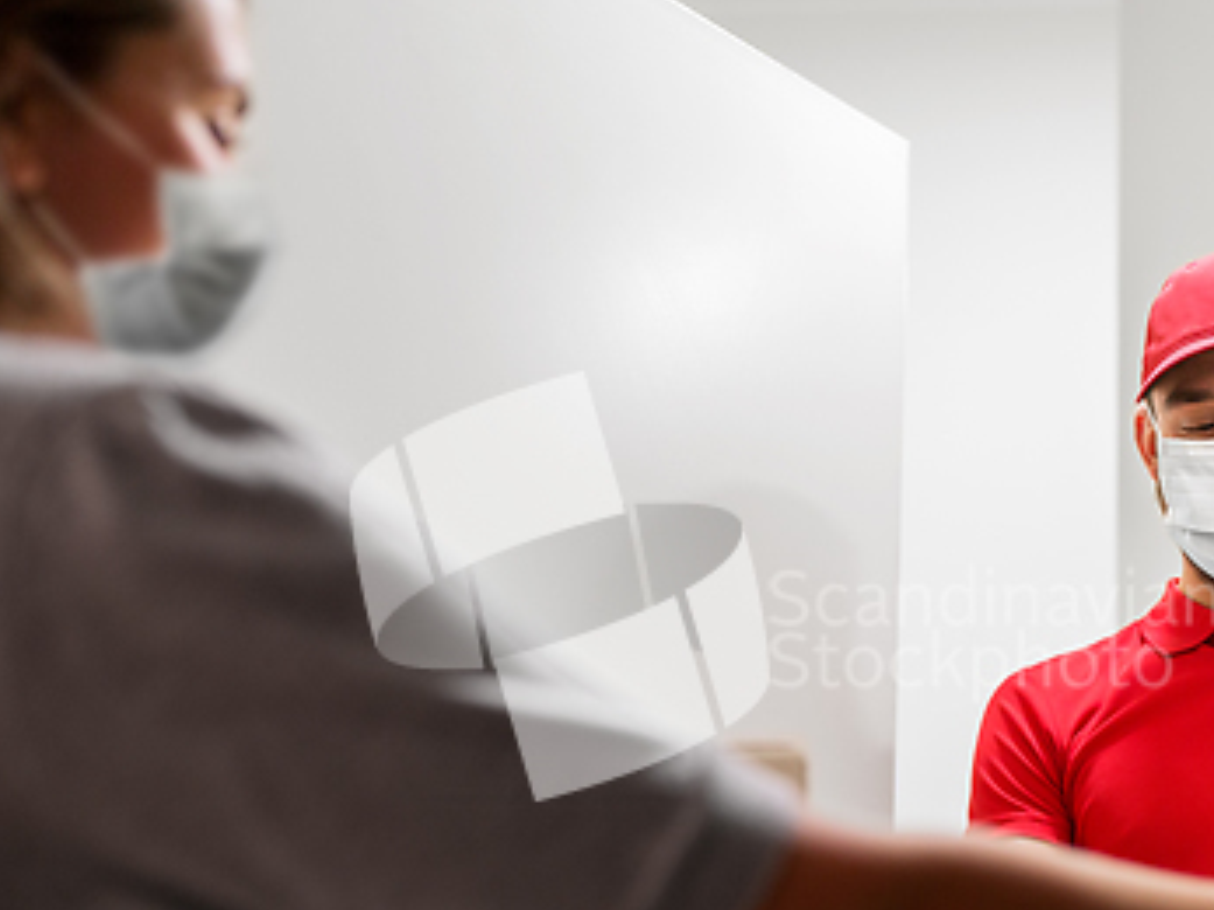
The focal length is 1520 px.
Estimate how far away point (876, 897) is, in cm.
71.9
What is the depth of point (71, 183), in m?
0.792
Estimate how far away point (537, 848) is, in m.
0.674
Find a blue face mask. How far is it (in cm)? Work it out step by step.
Location: (187, 260)
Edge pixels: (61, 68), (197, 348)
Span in pixels = sqrt((197 - 61)^2 + (348 - 68)^2) = 311 px
Physical span: about 18.3 cm
Distance = focal length * physical span / span in pixels = 1520 * 18.3 / 311 = 89.4 cm
